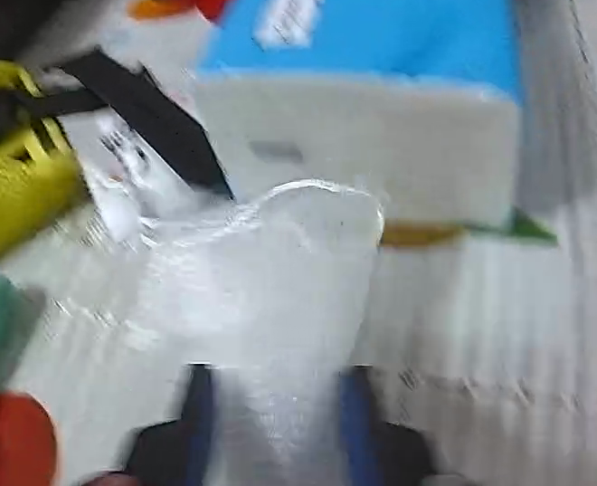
Between the surface at column 146, row 19 and the surface at column 580, row 420, the one lying at greater depth is the surface at column 146, row 19.
Between the surface at column 349, row 258 and the surface at column 351, row 404, the more distant from the lens is the surface at column 349, row 258.
Measured from the camera, the surface at column 579, row 425 is 0.125 metres away.
The depth at the surface at column 153, row 374 is 0.152 metres.
